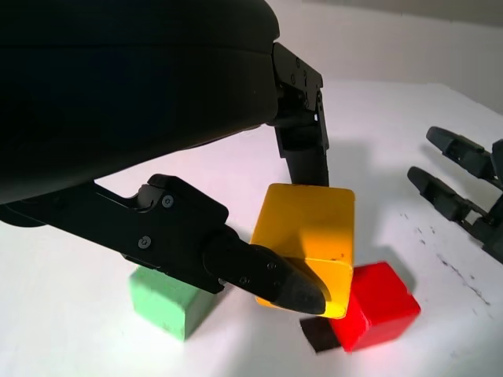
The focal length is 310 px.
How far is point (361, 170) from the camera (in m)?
0.41
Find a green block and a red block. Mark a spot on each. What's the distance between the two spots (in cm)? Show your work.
Green block: pixel (171, 304), depth ~ 19.7 cm
Red block: pixel (383, 308), depth ~ 21.5 cm
Offset in the image plane ~ 14.4 cm
Depth offset = 21.5 - 19.7 = 1.8 cm
Total distance = sqrt(offset in the image plane**2 + depth offset**2) = sqrt(14.4**2 + 1.8**2) = 14.5 cm
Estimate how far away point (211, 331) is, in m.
0.24
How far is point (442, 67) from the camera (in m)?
0.70
